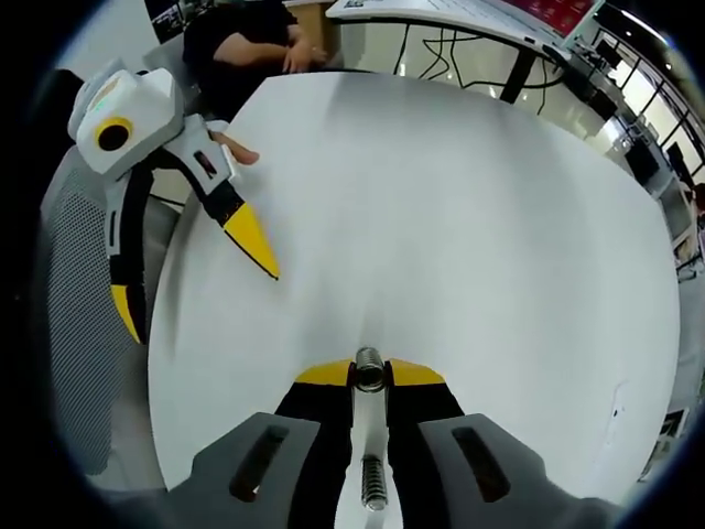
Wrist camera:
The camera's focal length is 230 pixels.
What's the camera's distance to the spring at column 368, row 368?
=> 4.3 in
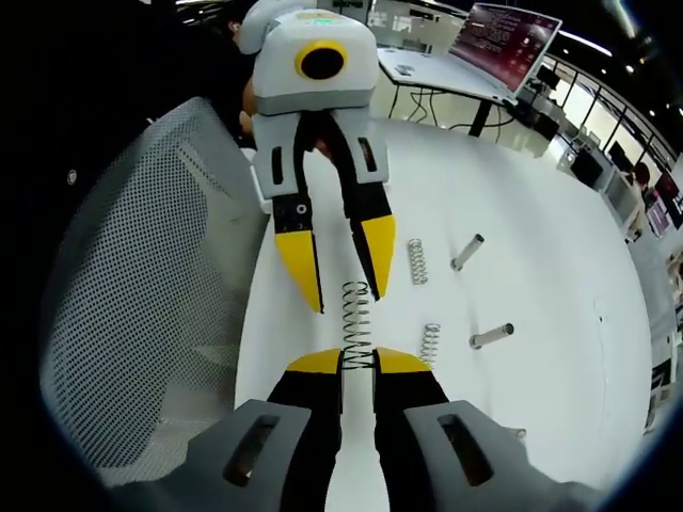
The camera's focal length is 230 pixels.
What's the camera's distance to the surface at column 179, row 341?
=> 6.2 in
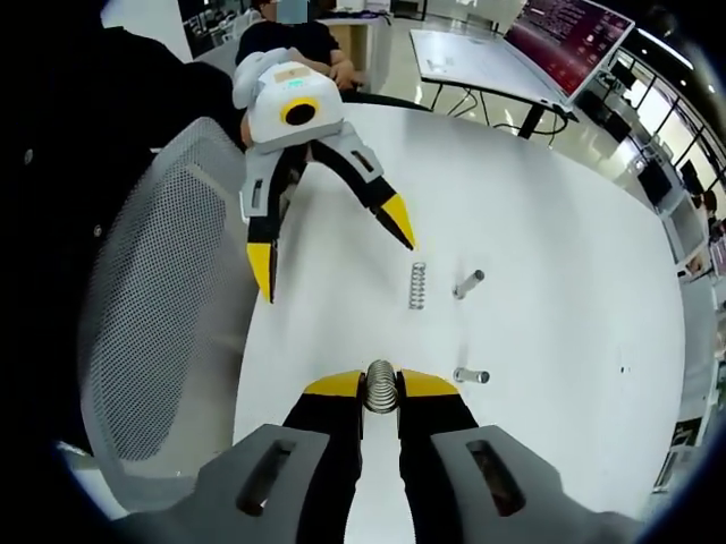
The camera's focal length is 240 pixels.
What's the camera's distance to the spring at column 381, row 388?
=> 4.2 in
